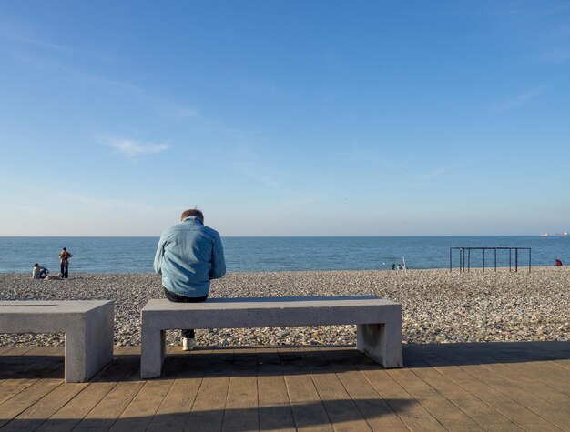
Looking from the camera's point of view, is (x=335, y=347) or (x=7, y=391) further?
(x=335, y=347)

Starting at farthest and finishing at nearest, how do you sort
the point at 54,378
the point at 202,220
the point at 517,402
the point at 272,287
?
the point at 272,287 → the point at 202,220 → the point at 54,378 → the point at 517,402

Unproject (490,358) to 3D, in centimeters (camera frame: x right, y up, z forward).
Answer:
(205, -143, 496)

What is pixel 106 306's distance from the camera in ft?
15.6

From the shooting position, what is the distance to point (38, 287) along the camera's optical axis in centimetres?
1961

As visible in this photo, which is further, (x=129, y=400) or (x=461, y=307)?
(x=461, y=307)

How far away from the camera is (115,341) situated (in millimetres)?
7145

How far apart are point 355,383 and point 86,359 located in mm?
2246

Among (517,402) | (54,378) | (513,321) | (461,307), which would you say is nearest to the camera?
(517,402)

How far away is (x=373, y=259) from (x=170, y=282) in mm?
56334

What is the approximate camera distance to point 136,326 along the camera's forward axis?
8695 mm

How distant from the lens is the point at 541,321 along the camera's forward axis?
9.06m

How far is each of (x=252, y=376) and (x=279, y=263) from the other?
47.7 m

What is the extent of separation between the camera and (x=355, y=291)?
1731 cm

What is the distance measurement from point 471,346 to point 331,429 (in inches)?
122

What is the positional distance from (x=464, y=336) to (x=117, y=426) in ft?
18.5

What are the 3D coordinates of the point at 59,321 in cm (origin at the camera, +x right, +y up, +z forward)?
(-186, -87, 410)

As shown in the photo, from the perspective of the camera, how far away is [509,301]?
12812 mm

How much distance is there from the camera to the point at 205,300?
4828 mm

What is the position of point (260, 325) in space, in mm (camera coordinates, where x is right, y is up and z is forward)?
(-212, -961, 4367)

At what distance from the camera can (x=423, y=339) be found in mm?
7098

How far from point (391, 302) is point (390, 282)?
52.9ft
